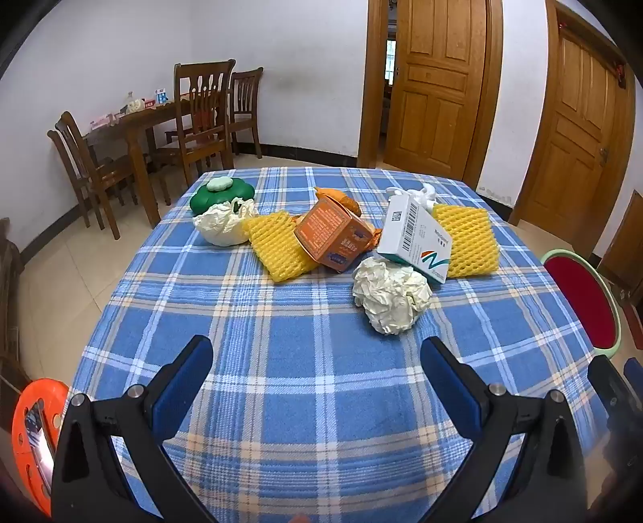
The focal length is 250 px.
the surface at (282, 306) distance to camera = 0.204 m.
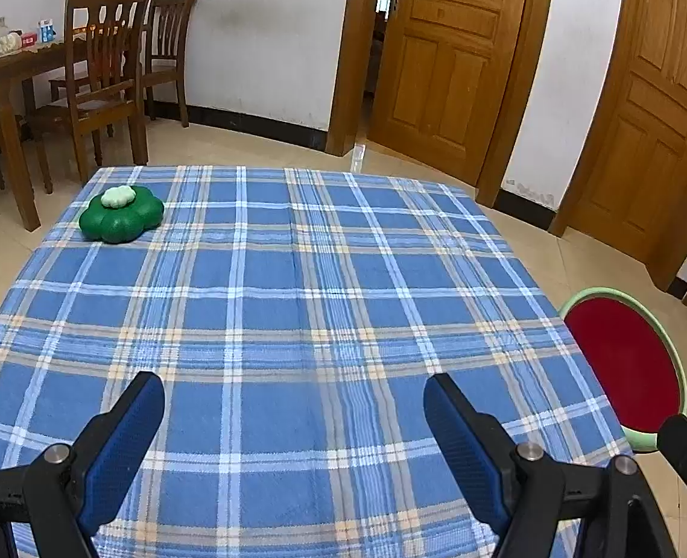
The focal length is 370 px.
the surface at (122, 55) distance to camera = 1.051 m.
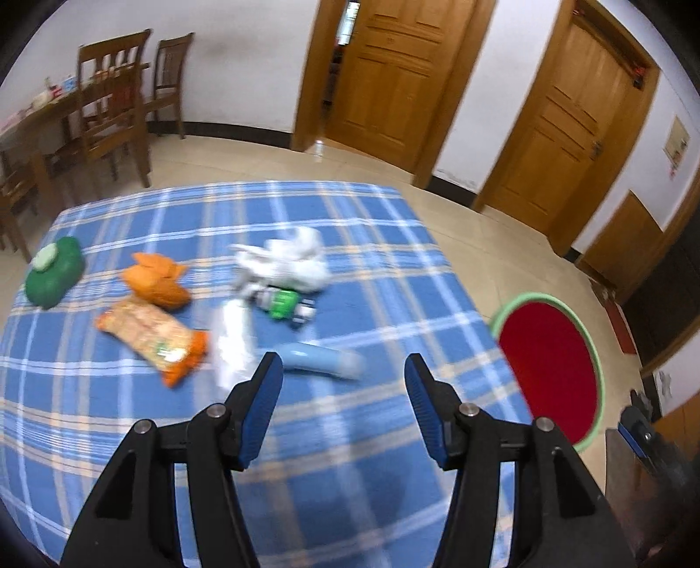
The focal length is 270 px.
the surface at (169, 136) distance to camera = 1.645 m.
